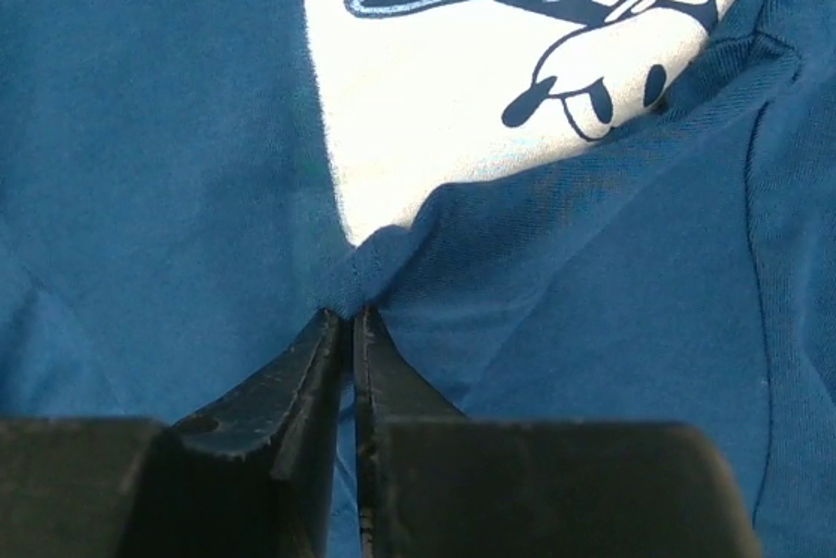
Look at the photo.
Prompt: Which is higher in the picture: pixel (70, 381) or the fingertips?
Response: the fingertips

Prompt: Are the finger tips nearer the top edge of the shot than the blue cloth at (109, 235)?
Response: no

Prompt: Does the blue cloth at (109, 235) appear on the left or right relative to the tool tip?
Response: left

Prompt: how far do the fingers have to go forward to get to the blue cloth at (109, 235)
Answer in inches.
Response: 1.4 in

